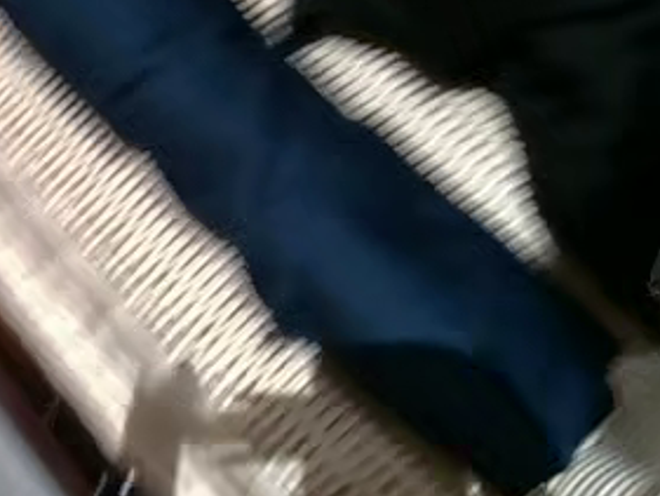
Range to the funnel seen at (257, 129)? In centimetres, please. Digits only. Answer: Not in frame
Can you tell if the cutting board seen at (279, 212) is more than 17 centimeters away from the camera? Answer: No cutting board visible
